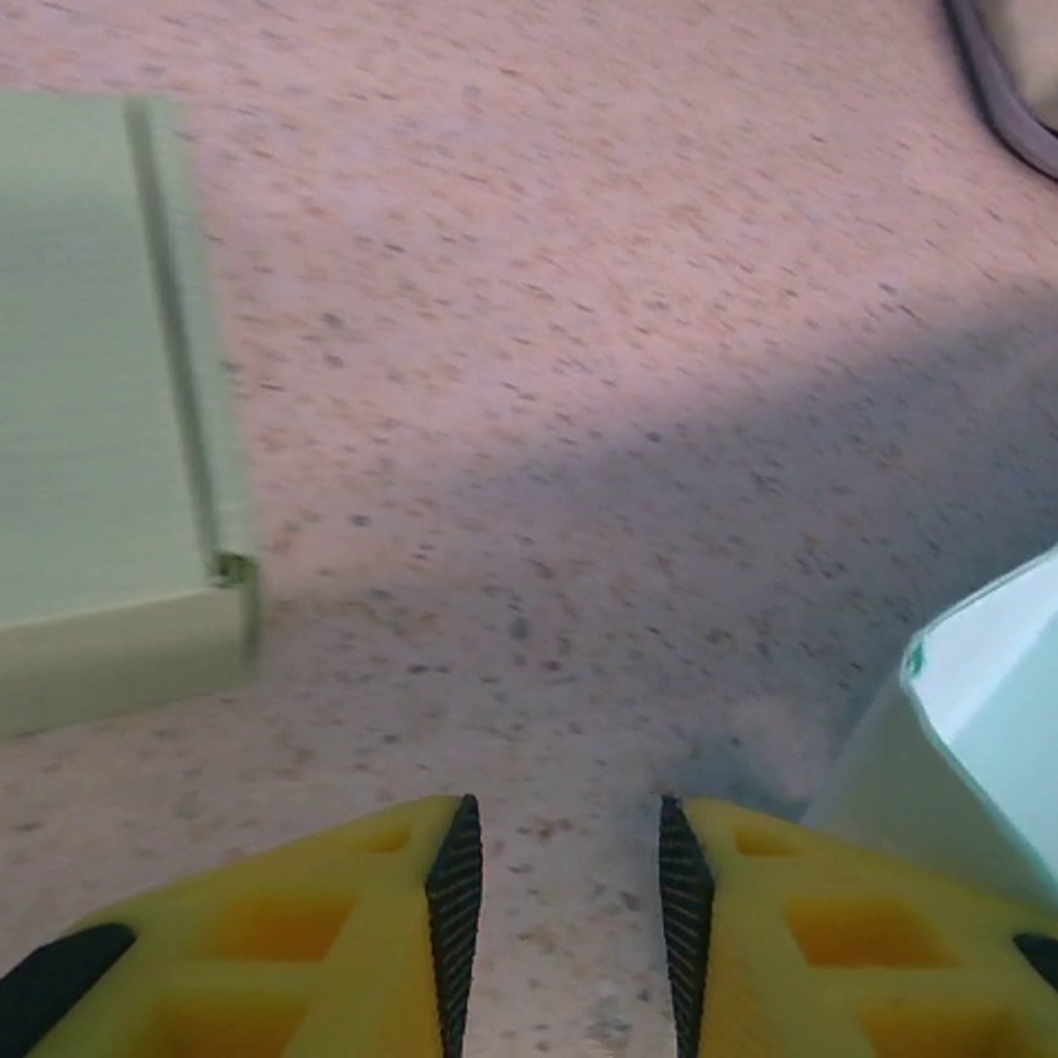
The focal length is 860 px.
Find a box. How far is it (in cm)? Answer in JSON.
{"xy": [58, 574], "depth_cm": 11.3}
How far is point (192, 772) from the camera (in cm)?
14.2
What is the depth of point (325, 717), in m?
0.153
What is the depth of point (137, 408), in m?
0.127
